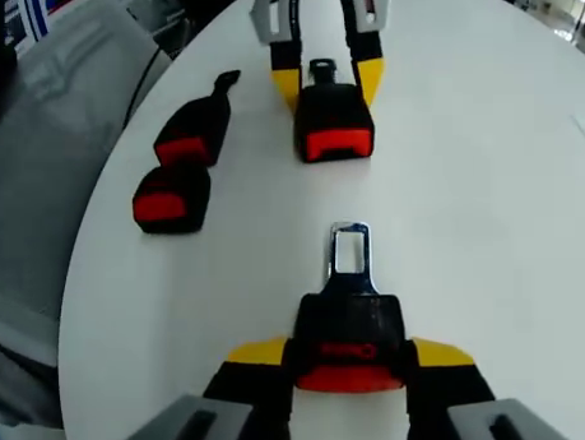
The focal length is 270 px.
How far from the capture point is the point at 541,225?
0.13m

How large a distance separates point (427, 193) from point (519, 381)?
0.14m

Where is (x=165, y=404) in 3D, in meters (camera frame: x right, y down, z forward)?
(-0.080, 0.105, 0.118)

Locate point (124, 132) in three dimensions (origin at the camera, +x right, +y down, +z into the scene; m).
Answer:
(-0.207, -0.103, 0.267)

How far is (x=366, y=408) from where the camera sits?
105 millimetres

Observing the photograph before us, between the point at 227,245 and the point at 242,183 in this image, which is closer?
the point at 227,245

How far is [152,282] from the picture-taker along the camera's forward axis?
16.0 cm

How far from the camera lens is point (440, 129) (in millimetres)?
193

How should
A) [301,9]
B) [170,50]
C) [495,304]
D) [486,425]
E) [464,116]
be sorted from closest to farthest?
[486,425] → [495,304] → [464,116] → [301,9] → [170,50]

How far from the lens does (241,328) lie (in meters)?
0.14

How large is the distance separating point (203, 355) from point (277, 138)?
6.44 inches

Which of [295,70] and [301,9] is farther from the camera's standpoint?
[301,9]

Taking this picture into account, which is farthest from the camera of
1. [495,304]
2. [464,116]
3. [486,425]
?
[464,116]

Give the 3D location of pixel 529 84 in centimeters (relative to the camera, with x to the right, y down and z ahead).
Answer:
(32.0, -19.7, 23.0)

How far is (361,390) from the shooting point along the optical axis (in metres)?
0.10

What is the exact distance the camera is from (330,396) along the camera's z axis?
112mm

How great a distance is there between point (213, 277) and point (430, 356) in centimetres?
12.4

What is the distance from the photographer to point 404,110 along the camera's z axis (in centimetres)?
21.0

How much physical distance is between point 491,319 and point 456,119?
177 mm

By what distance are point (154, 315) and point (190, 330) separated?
2.9 centimetres

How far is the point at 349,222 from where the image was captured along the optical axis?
6.31 inches

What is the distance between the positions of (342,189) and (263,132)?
0.09 m

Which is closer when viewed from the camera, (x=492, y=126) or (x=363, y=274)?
(x=363, y=274)
